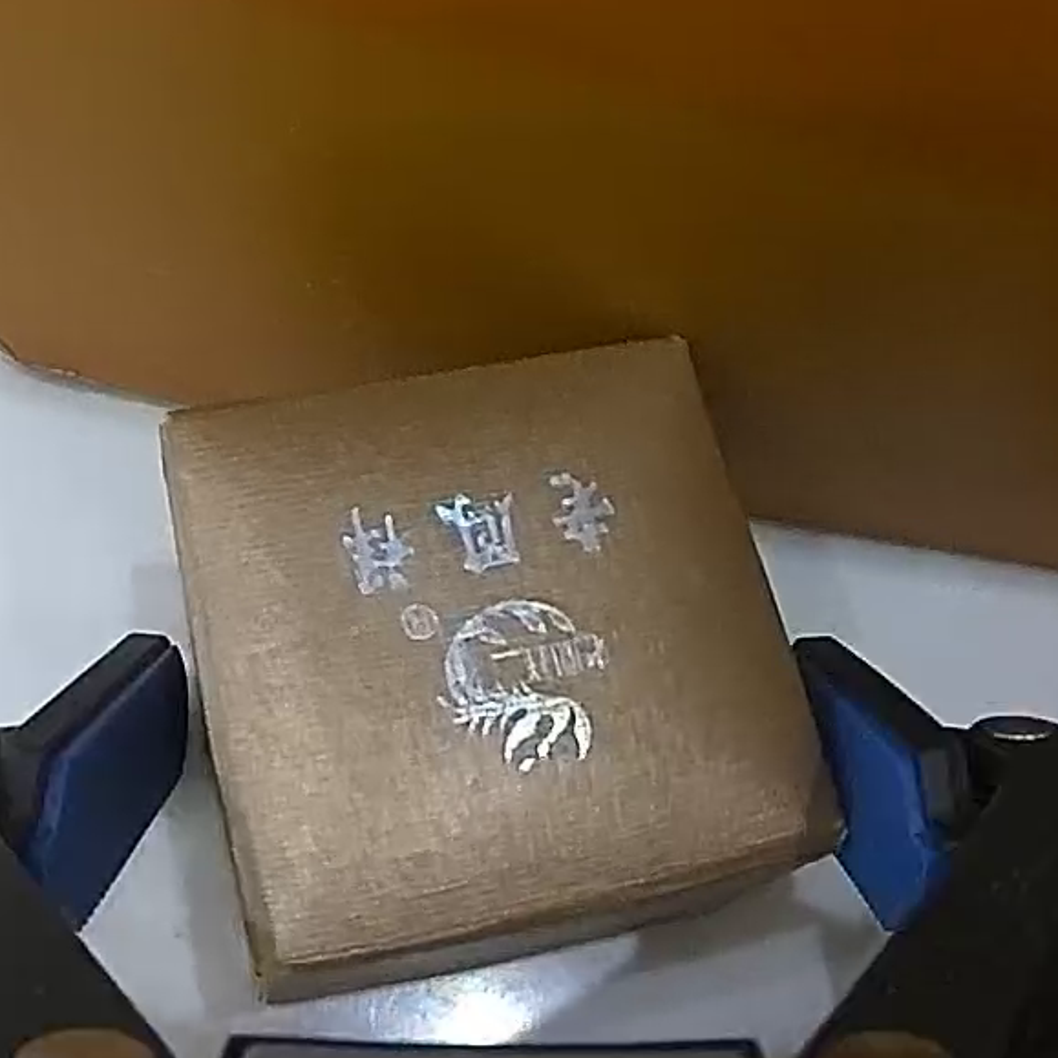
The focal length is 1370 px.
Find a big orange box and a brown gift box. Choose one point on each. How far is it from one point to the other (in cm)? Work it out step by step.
Big orange box: at (346, 10), depth ≈ 11.4 cm
Brown gift box: at (497, 677), depth ≈ 11.8 cm
Difference in the image plane ≈ 5.9 cm
Depth difference = 11.8 − 11.4 = 0.4 cm
Total distance = √(difference in the image plane² + depth difference²) = √(5.9² + 0.4²) = 5.9 cm
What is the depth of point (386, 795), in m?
0.113
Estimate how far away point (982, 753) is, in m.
0.101
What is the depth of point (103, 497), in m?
0.174
